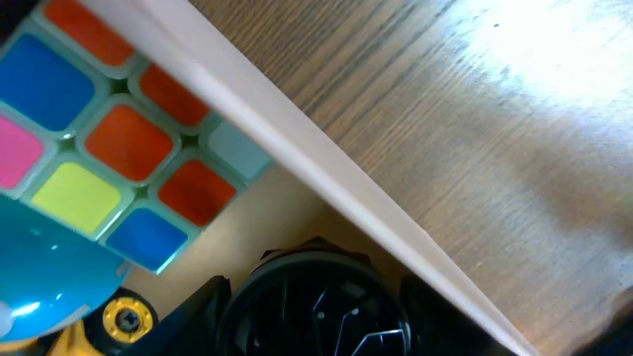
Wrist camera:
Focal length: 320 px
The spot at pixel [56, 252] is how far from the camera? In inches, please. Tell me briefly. Close to 3.4in.
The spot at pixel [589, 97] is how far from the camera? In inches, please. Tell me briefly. Close to 6.6in.
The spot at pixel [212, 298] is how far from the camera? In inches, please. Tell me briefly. Close to 3.1in.
